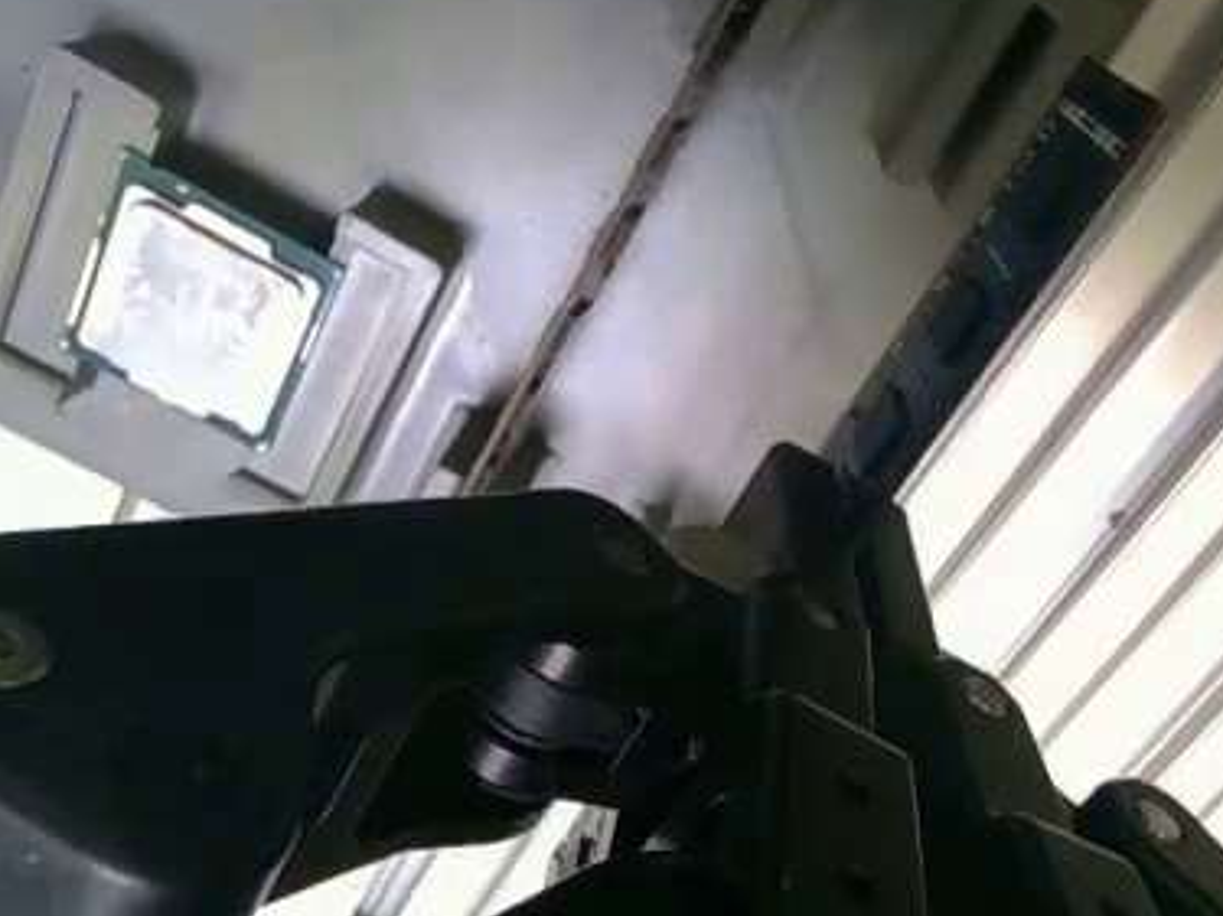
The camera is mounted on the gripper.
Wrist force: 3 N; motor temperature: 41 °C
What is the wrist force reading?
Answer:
The wrist force reading is 3 N.
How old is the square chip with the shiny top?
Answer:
I can't tell its age from the photo.
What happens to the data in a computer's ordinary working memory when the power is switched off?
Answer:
It is lost, because ordinary working memory needs power to keep its data.
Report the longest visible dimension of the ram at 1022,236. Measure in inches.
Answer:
2.1 inches
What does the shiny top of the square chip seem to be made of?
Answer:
It seems to be made of metal.
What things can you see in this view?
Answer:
I can see a black gripper, a square processor chip with a silver top, a long dark circuit board, a thin strip with dark marks, and a grey holder over a ridged pale surface.
